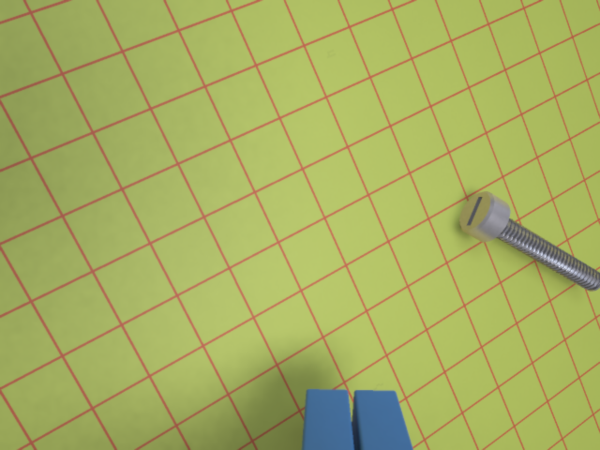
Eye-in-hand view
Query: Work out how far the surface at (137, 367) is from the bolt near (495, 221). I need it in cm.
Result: 8.7 cm
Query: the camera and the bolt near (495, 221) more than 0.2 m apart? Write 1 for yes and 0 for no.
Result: 0
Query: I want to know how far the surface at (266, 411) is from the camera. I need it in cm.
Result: 11.9 cm
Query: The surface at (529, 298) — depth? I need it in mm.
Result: 142 mm
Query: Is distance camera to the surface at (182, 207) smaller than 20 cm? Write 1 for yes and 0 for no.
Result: 1
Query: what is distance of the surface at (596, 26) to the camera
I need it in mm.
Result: 147 mm
